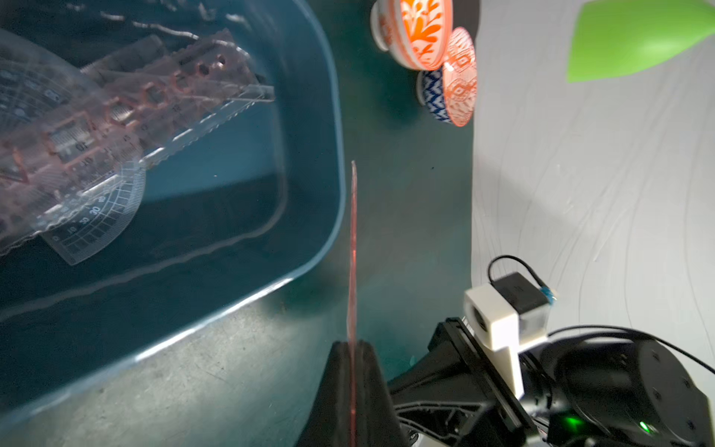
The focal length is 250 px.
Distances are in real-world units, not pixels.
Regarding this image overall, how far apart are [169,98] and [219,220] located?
0.077 meters

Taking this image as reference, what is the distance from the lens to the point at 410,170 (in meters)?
0.374

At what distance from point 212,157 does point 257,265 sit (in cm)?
7.8

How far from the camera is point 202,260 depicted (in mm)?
171

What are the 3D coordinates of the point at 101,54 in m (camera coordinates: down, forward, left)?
(-0.079, 0.130, 0.131)

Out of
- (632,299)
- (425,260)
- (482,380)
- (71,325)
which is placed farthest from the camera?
(632,299)

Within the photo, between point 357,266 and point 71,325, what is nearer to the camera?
point 71,325

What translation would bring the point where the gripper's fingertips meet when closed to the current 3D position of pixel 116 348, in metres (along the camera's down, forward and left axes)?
(0.002, 0.011, 0.102)

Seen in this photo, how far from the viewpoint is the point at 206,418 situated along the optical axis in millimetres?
196

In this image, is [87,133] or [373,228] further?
[373,228]

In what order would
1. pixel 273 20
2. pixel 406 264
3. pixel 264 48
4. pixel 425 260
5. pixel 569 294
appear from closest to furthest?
pixel 273 20 → pixel 264 48 → pixel 406 264 → pixel 425 260 → pixel 569 294

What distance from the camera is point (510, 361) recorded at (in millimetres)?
174

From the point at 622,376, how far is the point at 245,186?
0.990 ft

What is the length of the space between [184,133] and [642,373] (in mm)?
335

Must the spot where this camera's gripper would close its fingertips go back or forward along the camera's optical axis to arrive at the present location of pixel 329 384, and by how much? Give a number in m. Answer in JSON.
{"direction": "back", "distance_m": 0.024}

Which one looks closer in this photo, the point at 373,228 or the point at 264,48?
the point at 264,48

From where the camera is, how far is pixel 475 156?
0.593m

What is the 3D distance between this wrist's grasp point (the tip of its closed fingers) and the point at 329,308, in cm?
19.4

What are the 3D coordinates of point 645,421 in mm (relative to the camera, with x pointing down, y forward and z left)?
(127, 166, -194)

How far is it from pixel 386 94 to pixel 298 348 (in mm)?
292

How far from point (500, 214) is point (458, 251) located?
0.148 metres

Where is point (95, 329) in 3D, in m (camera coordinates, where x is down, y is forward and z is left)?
(0.049, 0.117, 0.121)

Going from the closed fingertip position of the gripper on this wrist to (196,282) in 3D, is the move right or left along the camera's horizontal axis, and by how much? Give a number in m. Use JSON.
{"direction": "left", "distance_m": 0.095}

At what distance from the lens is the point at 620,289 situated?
0.506 m

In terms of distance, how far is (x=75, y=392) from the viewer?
9.4cm

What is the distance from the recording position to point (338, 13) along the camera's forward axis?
0.799 ft

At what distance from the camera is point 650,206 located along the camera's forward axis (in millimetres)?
442
